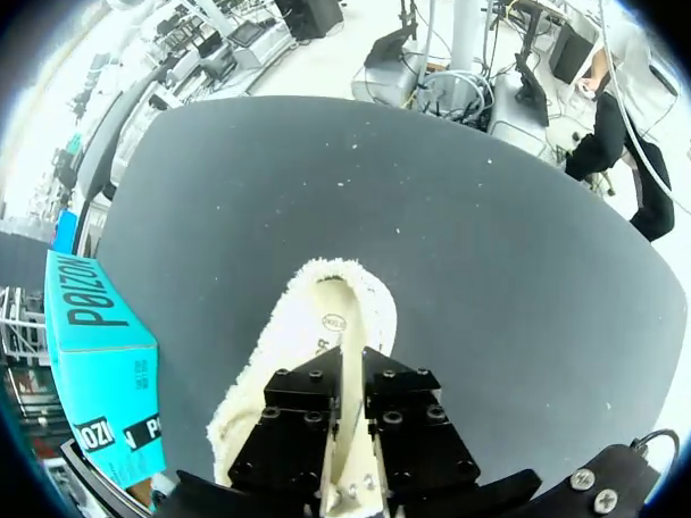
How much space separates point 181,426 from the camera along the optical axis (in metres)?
0.207

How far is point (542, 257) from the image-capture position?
0.151 meters

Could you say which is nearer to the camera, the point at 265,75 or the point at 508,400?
the point at 508,400

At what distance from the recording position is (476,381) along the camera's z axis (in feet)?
0.492

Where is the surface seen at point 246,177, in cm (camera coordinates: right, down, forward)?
(-10.6, -8.7, 23.1)

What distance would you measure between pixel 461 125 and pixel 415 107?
0.791 m

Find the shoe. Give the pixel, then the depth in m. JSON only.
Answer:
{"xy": [311, 327], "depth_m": 0.148}

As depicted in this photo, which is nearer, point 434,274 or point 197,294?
point 434,274

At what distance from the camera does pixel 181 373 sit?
0.708 feet

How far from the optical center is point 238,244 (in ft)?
0.716

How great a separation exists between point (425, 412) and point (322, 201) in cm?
17.8

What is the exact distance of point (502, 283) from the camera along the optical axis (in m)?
0.158

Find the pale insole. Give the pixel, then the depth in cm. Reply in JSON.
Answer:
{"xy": [341, 322], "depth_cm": 15.3}

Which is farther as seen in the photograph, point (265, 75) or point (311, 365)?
point (265, 75)

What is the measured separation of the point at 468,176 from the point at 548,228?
87mm

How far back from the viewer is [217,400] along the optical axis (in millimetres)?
199

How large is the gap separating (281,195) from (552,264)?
25.3 centimetres

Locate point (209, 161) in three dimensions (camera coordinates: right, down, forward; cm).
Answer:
(-17.4, -12.5, 25.5)

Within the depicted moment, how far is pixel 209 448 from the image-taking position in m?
0.193
